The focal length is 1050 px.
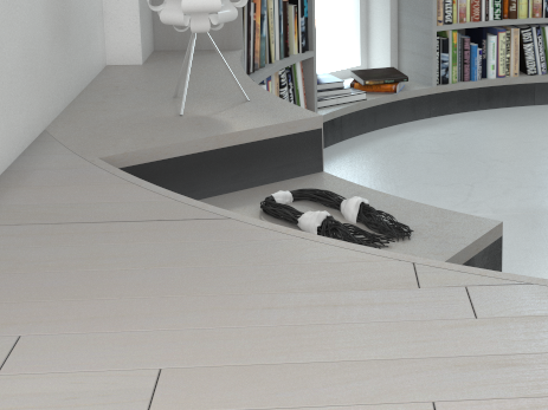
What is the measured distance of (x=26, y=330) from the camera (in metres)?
1.81

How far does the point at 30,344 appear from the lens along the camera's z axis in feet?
5.79

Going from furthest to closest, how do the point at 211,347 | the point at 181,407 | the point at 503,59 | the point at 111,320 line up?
the point at 503,59, the point at 111,320, the point at 211,347, the point at 181,407

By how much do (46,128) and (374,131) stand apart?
107 inches

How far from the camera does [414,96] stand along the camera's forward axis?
5630mm

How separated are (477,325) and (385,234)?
89cm

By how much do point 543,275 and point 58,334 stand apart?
88.3 inches

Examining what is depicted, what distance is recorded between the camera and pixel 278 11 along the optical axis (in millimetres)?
4747

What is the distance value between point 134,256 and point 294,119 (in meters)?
1.06

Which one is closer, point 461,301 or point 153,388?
point 153,388

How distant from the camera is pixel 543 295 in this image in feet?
6.00

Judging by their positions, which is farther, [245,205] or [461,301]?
[245,205]

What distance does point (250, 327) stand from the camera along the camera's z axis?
5.83ft

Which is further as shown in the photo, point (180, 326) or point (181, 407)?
point (180, 326)

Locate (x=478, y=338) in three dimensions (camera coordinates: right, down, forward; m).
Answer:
(0.33, 0.21, 1.69)

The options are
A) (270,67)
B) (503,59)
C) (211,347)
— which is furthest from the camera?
(503,59)

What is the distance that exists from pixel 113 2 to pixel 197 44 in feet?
1.40

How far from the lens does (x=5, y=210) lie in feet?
7.83

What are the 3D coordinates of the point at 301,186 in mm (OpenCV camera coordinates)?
(78, -54, 3019)

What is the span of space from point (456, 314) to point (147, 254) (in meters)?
0.65

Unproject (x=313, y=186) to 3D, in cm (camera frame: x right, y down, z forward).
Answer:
(11, -5, 302)

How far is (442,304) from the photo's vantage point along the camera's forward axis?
1821 mm

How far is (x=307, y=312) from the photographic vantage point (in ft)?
5.97
